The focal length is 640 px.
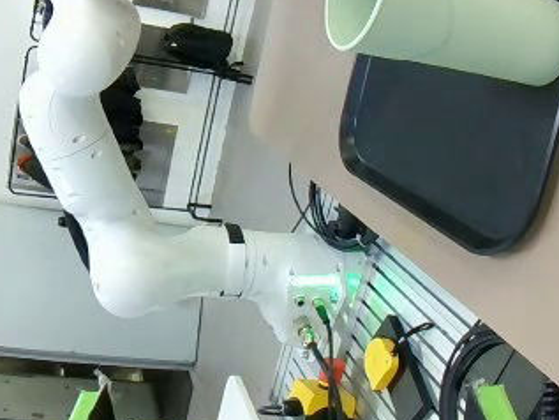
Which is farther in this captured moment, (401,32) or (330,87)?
(330,87)

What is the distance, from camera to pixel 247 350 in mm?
3690

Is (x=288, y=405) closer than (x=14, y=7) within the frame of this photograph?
Yes

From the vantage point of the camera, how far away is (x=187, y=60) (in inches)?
158.79

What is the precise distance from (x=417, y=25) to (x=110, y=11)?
52.8cm

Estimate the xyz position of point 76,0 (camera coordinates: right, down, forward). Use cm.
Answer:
(-25.4, -26.3, 75.0)

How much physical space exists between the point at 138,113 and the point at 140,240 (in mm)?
3272

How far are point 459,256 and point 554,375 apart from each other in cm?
14.6

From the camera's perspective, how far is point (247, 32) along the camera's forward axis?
167.65 inches

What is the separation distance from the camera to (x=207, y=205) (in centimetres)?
449.0

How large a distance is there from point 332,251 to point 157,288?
27.4cm

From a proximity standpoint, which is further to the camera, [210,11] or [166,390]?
[166,390]

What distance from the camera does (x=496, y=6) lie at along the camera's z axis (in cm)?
37.8

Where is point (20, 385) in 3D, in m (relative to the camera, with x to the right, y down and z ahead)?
(-2.193, 1.482, 4.993)

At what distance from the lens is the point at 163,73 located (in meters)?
4.165

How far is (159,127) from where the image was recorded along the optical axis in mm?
4258

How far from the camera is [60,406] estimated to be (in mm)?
4949

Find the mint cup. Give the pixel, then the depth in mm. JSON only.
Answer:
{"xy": [459, 0], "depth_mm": 365}
